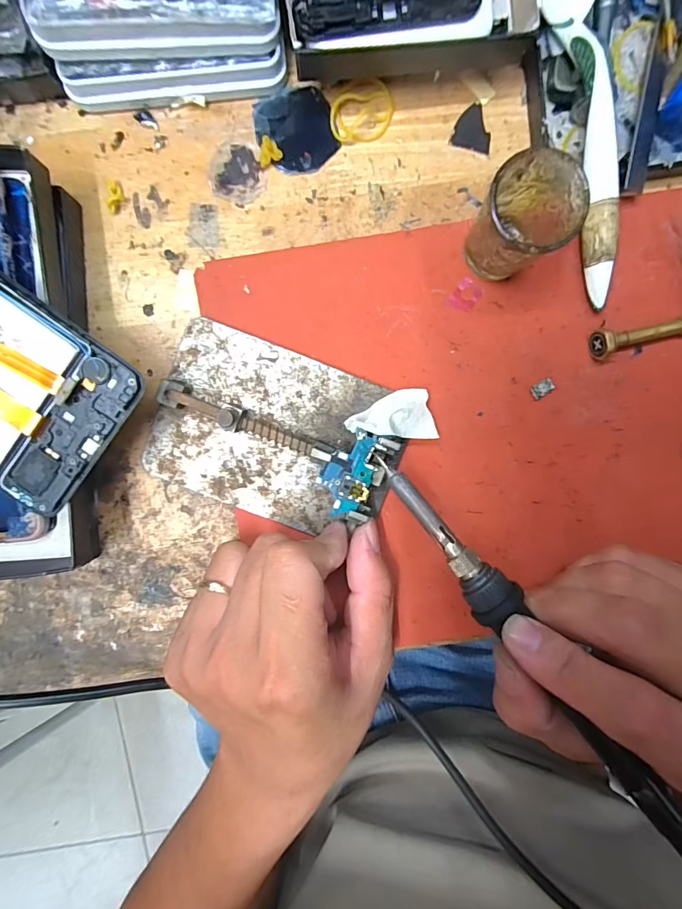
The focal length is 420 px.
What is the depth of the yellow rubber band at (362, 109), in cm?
19.8
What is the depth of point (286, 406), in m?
0.19
